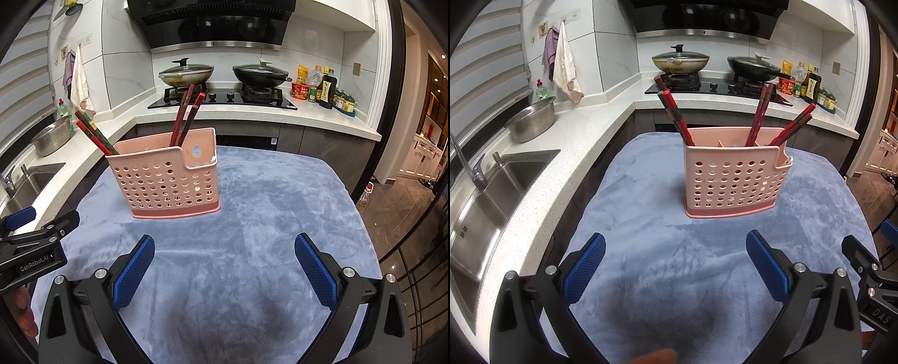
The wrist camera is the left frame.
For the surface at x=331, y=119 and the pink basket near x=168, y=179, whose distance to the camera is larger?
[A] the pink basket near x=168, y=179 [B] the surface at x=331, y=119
B
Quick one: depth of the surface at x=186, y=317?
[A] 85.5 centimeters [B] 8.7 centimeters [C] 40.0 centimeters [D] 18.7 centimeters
D
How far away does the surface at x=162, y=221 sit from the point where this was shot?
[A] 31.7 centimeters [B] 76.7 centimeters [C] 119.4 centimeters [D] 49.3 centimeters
A
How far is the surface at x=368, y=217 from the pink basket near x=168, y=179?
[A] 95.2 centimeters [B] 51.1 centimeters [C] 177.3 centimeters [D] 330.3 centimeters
C
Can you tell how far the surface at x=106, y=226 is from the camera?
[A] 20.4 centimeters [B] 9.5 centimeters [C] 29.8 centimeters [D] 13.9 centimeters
C
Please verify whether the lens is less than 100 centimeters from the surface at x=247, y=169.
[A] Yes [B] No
A
